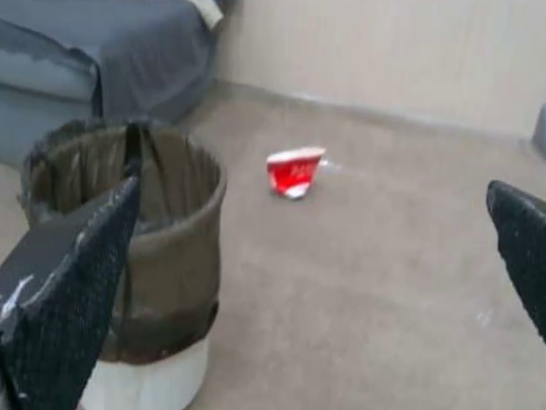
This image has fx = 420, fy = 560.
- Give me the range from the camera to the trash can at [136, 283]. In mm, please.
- Looks like 448 mm.
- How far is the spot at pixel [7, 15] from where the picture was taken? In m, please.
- It's 0.884 m away.
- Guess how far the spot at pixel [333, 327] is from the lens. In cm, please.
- Approximately 72.8 cm.
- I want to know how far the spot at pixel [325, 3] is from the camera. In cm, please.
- That's 144.4 cm.
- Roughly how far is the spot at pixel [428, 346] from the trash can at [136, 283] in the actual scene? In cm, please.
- Around 50.0 cm, point to point.
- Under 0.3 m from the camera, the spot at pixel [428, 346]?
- No
